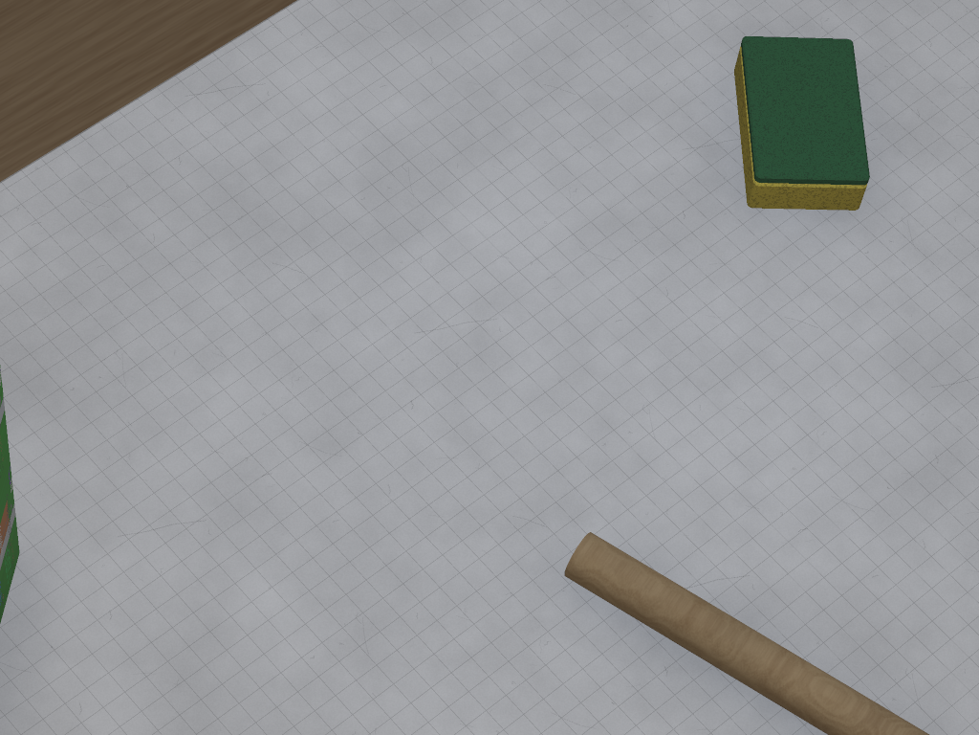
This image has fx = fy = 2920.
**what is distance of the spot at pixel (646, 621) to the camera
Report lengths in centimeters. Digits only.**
141

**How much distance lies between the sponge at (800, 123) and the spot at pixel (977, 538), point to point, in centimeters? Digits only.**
25

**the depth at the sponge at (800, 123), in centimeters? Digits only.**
156

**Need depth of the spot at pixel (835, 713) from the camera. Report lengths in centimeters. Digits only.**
138

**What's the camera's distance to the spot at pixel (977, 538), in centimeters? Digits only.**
147

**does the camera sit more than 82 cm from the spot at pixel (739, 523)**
Yes.

